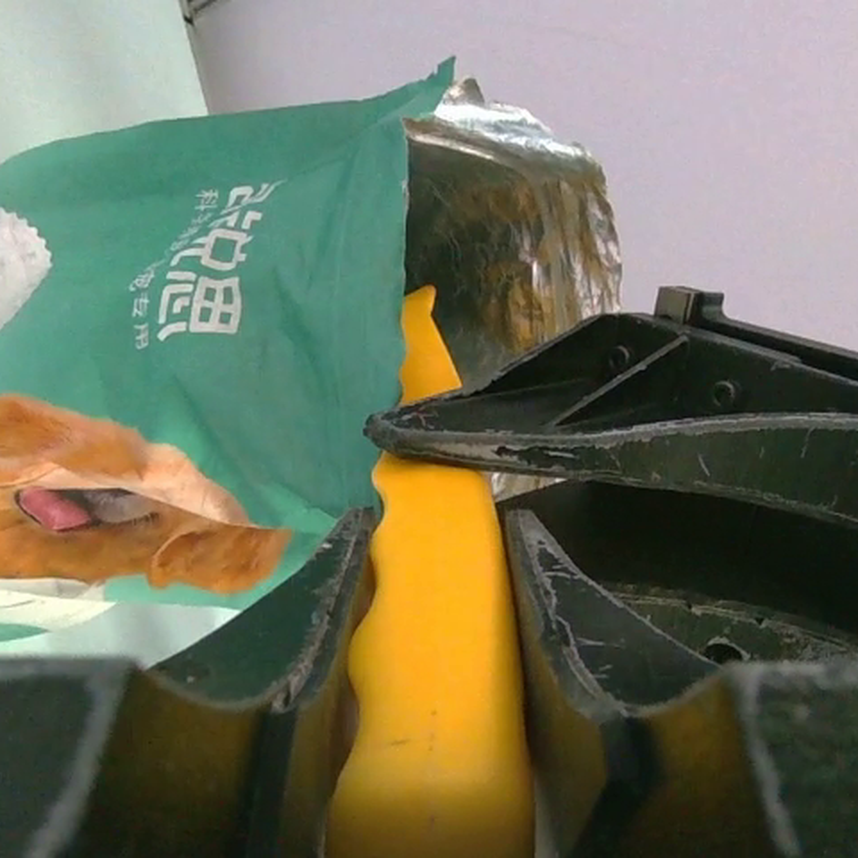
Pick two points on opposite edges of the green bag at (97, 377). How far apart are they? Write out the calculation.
Actual span ≈ 14.8 cm
Edges: (50, 143), (143, 602)
Span in pixels = √((143 − 50)² + (602 − 143)²) = 468 px
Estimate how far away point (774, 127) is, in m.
0.666
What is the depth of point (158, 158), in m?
0.222
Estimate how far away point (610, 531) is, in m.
0.181
